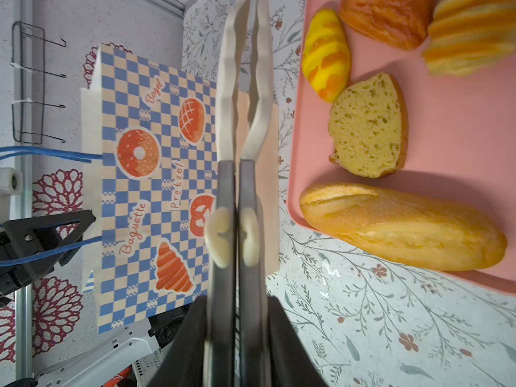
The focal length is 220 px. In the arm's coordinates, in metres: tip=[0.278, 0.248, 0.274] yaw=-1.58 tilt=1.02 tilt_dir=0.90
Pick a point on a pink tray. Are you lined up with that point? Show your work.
Pink tray: pixel (483, 158)
Where the gripper would land if lowered vertically: (398, 246)
Offset right in the image ≈ 0.059 m
Offset up in the image ≈ 0.079 m
Image right, in the arm's axes = (cos(yaw), sin(yaw)) = (cos(-1.58), sin(-1.58)) = (-0.009, -1.000)
Image up, in the arm's axes = (-sin(yaw), cos(yaw)) = (1.000, -0.009)
Move = offset right · image right + offset up · image up = 0.059 · (-0.009, -1.000) + 0.079 · (1.000, -0.009) = (0.078, -0.060) m
New position = tip + move = (0.278, 0.248) + (0.078, -0.060) = (0.356, 0.188) m
Length of the move = √(0.078² + (-0.060)²) = 0.098 m
Lined up (within 0.02 m)? 0.098 ≥ 0.02, so no
